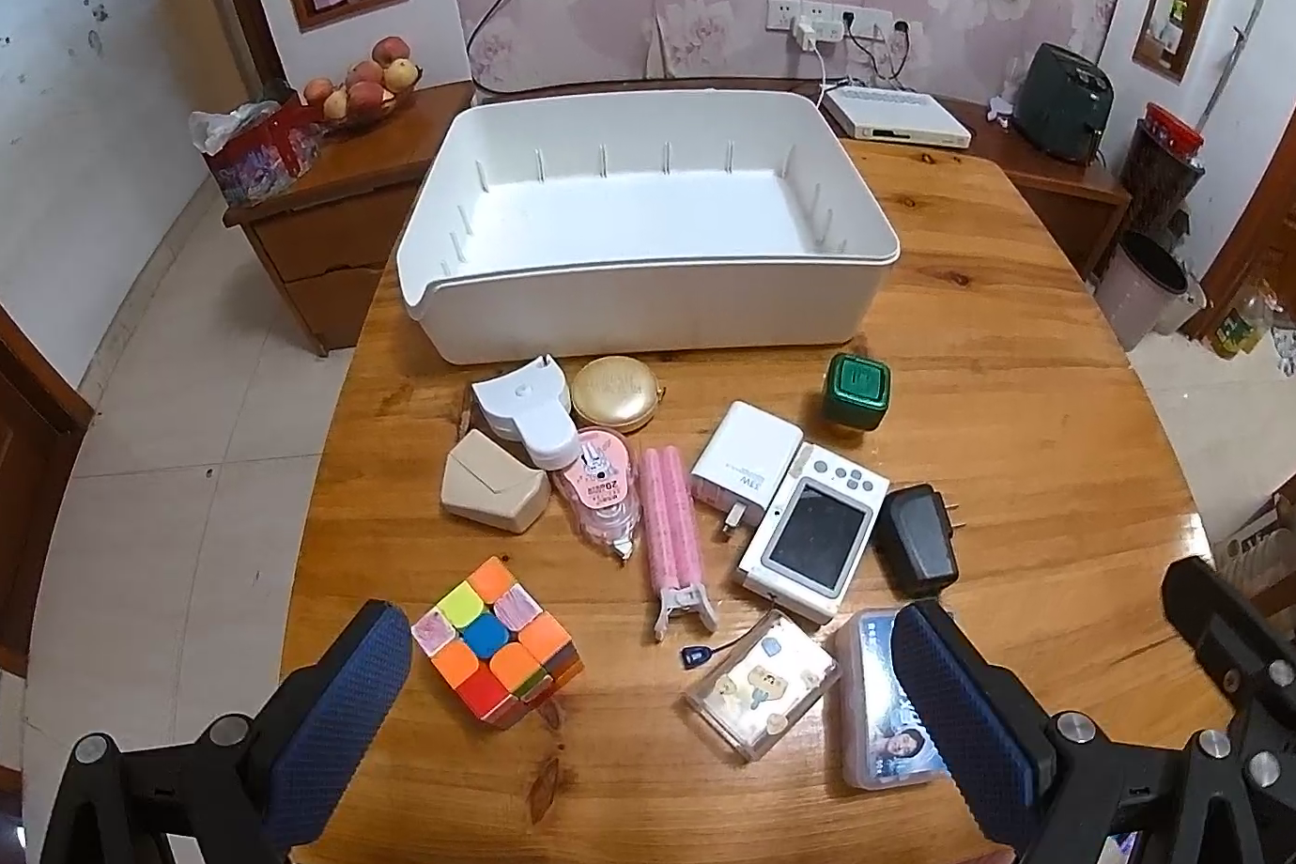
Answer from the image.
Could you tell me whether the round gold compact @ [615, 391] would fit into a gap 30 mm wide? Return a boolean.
False
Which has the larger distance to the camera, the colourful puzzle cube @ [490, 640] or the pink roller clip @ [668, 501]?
pink roller clip
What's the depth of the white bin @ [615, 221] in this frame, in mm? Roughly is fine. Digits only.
454
